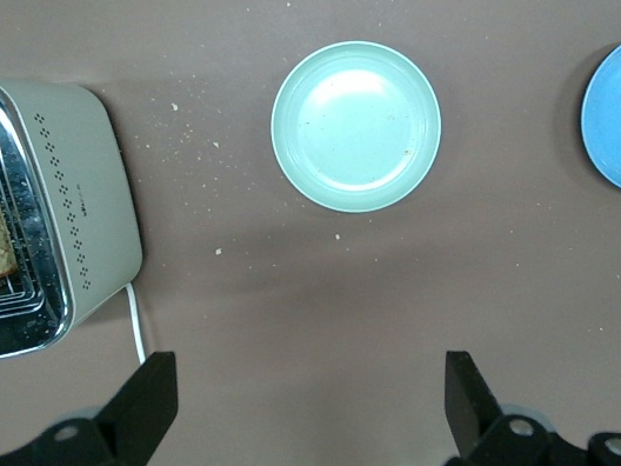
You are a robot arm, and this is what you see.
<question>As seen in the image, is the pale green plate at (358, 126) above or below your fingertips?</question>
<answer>The pale green plate at (358, 126) appears above the fingertips in the image.</answer>
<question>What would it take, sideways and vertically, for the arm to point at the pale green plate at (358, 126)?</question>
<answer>Correction is 0.030 metres to the right and 0.103 metres up.</answer>
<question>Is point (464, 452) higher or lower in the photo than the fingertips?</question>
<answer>Point (464, 452) is lower in the photo.</answer>
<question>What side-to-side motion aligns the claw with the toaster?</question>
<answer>0.240 metres to the left, roughly.</answer>
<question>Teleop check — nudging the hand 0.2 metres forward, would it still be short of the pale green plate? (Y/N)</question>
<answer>Y</answer>
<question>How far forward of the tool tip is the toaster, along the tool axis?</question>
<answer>0.273 metres.</answer>
